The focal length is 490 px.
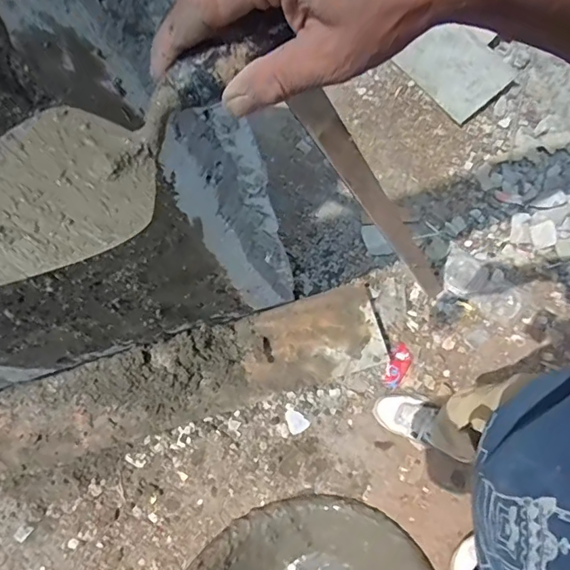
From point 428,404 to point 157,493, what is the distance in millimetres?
801

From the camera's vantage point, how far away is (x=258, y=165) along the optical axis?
2.315 ft

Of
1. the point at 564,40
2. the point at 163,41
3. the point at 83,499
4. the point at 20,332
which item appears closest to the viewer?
the point at 163,41

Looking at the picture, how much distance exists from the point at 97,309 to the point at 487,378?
1075 millimetres

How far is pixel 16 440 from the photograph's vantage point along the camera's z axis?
1.431 meters

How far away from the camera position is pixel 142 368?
4.696ft

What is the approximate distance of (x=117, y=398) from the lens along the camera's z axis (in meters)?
1.434

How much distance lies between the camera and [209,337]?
55.98 inches

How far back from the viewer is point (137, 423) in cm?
142.4

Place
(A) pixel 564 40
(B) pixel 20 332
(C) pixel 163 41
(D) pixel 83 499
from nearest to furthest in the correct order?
(C) pixel 163 41 < (A) pixel 564 40 < (B) pixel 20 332 < (D) pixel 83 499

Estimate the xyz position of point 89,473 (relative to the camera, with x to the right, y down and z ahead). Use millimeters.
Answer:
(-564, 542, 1408)

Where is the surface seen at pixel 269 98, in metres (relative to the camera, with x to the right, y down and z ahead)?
(-0.008, -0.097, 0.253)

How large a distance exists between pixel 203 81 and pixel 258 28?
0.040 meters

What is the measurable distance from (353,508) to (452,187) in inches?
51.37

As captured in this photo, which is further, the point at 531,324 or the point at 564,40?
the point at 531,324

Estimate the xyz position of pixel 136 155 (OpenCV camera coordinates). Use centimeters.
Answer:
(-8.4, -7.3, 27.5)

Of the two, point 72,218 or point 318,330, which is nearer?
point 72,218

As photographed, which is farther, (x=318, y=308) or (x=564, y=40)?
(x=318, y=308)

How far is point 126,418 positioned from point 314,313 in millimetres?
630

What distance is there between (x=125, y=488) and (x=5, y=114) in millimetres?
1209

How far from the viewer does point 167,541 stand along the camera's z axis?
1.354 meters

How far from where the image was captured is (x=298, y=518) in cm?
48.2

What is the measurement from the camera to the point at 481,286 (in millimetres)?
1493
